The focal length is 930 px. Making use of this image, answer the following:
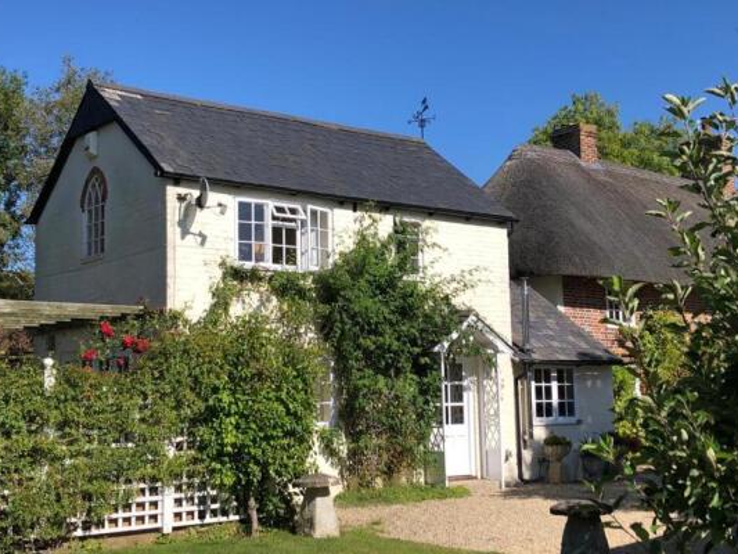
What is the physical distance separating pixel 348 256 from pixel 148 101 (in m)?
4.78

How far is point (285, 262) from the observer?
15962 millimetres

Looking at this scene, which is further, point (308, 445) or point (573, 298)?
point (573, 298)

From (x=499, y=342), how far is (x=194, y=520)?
728cm

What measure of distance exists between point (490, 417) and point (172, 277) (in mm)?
6997

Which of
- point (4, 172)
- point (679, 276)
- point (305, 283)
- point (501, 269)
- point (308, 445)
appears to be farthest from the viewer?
point (4, 172)

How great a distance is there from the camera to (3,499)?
10265mm

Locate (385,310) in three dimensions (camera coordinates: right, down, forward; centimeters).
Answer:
(28, 58, 1583)

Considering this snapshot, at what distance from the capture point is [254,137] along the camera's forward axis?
17.6 metres

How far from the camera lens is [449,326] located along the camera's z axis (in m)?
16.6

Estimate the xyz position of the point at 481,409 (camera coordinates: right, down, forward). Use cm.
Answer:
(217, 256, 1793)

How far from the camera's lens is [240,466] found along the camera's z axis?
1225cm

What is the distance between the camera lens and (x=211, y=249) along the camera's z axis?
14.9 metres

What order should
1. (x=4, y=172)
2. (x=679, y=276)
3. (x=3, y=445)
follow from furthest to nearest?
(x=4, y=172) > (x=679, y=276) > (x=3, y=445)

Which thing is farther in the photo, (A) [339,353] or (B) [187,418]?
(A) [339,353]

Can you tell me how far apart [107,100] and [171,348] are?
244 inches

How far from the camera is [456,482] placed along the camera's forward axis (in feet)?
56.3

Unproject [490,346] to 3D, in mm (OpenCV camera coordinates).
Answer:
(2302, 1321, 17475)

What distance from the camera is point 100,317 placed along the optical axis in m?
14.3

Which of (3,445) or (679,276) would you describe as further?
(679,276)

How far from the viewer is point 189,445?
12074 millimetres

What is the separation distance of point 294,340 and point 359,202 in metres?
2.96

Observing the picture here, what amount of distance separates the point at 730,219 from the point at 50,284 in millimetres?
16051
